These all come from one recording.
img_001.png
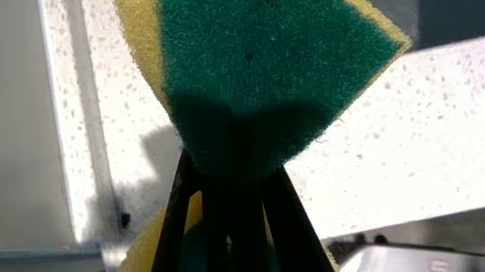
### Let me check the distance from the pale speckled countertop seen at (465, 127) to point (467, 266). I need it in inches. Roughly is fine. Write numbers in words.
twenty-eight inches

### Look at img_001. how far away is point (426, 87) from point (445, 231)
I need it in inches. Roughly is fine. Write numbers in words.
thirty-three inches

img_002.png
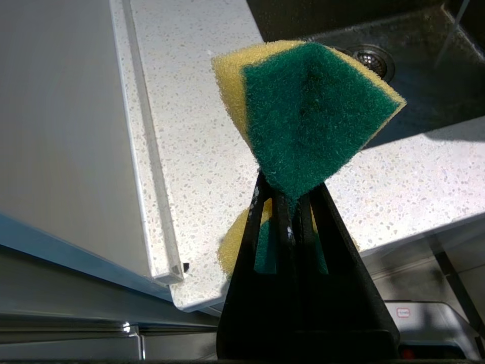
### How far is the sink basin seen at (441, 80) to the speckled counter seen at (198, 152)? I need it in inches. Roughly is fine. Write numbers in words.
twenty-two inches

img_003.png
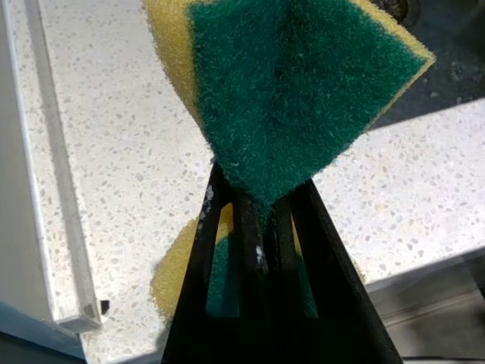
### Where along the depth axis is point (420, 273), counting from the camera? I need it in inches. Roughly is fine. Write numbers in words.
thirteen inches

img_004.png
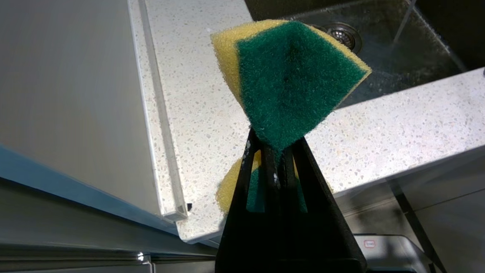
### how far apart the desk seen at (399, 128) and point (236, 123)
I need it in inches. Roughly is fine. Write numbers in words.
eight inches

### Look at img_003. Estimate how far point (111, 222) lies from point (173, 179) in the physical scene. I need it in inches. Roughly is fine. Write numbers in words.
two inches

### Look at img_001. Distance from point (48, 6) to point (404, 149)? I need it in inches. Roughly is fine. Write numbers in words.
nine inches

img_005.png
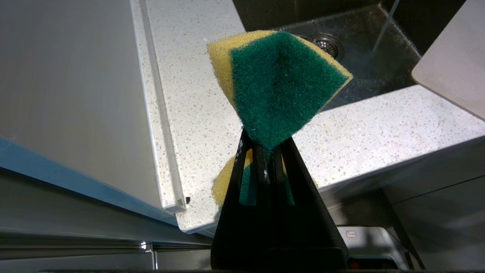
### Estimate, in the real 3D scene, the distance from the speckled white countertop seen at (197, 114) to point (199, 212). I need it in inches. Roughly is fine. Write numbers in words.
five inches

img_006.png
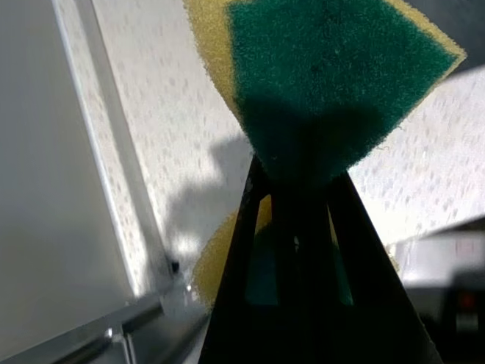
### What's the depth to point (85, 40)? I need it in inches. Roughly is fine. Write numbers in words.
thirteen inches

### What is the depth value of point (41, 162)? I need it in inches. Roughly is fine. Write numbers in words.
nine inches

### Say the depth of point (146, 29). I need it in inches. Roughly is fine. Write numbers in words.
fourteen inches

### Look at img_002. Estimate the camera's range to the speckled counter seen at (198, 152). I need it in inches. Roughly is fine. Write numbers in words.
fourteen inches

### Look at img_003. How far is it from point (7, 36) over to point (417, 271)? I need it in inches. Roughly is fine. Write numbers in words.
twelve inches

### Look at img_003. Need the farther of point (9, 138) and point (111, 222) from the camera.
point (111, 222)

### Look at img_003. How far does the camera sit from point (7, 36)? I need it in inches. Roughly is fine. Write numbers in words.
thirteen inches

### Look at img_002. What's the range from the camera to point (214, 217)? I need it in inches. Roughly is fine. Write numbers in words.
thirteen inches

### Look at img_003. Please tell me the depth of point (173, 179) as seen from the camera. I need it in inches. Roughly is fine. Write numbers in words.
thirteen inches

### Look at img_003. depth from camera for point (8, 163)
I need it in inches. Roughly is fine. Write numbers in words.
ten inches

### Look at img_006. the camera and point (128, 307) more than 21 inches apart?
nope

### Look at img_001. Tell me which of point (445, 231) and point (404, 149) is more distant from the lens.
point (445, 231)

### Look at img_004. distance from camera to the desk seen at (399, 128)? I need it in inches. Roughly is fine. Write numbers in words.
thirteen inches

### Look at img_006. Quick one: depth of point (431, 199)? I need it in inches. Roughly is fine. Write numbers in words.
thirteen inches

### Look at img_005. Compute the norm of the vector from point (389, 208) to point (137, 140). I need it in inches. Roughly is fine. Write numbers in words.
forty-four inches

